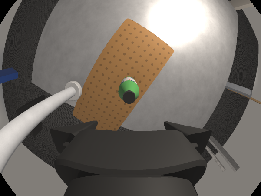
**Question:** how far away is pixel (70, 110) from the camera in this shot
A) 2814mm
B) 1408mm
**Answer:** B) 1408mm

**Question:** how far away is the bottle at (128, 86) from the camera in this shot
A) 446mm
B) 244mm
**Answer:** B) 244mm

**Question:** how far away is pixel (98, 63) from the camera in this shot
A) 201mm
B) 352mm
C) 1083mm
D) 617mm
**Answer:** B) 352mm

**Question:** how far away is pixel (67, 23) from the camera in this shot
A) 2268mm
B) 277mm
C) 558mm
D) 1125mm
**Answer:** B) 277mm

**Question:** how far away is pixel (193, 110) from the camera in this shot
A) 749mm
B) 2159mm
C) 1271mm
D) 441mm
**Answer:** D) 441mm

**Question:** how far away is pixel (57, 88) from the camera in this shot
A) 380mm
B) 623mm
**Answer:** A) 380mm

